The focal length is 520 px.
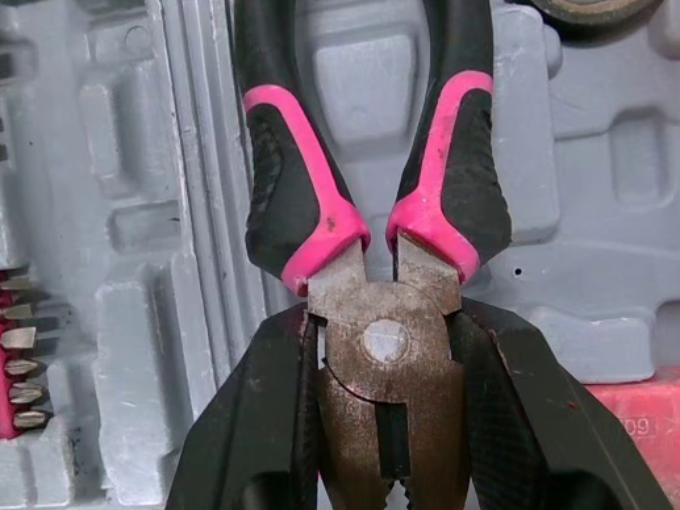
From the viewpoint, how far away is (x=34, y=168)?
0.148 meters

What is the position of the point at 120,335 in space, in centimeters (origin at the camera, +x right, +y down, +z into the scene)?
(-6.0, 2.2, 13.9)

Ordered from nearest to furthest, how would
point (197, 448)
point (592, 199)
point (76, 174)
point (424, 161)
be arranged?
1. point (197, 448)
2. point (424, 161)
3. point (592, 199)
4. point (76, 174)

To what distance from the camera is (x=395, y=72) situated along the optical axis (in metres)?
0.130

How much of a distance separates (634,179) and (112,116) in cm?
13.4

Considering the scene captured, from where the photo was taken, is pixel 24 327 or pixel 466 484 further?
pixel 24 327

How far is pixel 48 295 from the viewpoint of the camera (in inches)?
5.82

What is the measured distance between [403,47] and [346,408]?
90 mm

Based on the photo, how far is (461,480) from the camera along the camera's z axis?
8.1 cm

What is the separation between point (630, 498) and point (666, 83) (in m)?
0.102

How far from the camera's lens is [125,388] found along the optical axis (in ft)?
0.456

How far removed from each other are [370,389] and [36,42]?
13.8 cm

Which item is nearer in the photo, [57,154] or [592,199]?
[592,199]

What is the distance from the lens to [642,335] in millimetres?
120

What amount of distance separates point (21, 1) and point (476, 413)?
0.160 meters

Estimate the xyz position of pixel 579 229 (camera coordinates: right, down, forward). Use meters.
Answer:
(0.057, -0.006, 0.124)

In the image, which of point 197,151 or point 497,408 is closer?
point 497,408

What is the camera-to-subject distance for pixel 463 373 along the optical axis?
0.083 metres

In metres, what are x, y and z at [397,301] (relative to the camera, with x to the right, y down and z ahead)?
(0.010, 0.008, 0.086)

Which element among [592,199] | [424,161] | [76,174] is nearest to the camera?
[424,161]

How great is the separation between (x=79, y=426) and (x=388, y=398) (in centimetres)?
10.9

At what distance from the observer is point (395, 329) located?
8.5 cm

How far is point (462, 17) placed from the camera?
4.23 inches
